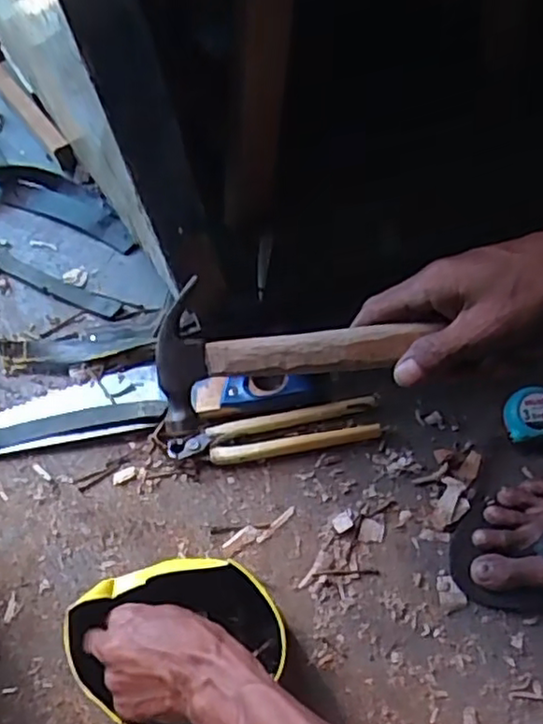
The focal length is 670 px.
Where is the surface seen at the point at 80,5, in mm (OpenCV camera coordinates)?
(-121, -223, 454)

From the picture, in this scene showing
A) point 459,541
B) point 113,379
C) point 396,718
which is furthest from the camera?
point 113,379

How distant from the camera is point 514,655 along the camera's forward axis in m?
0.58

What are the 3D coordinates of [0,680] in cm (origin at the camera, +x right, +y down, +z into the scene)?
(-25.3, 29.9, 60.1)

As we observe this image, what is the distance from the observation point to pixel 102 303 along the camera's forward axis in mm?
806

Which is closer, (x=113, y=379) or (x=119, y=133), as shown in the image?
(x=119, y=133)

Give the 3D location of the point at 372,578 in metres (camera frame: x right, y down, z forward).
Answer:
(0.097, 0.210, 0.625)

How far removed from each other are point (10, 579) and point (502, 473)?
501mm

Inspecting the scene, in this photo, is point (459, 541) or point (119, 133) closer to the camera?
point (119, 133)

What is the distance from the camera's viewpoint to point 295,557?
64.6 cm

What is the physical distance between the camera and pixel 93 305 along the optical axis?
31.76 inches

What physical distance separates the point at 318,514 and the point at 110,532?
0.21 m

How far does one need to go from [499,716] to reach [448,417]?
289mm

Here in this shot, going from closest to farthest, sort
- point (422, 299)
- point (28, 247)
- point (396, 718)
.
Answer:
point (422, 299), point (396, 718), point (28, 247)

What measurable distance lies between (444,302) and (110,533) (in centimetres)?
42.2

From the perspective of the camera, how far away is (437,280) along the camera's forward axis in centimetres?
41.6

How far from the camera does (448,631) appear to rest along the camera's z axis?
596mm

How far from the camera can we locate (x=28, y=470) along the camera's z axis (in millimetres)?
707

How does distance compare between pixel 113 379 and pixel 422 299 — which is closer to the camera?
pixel 422 299

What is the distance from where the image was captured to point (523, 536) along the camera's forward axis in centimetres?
60.6

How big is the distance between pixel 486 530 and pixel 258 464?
0.23 m

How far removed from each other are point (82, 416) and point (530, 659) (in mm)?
499

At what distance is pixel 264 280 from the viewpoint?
0.80 meters
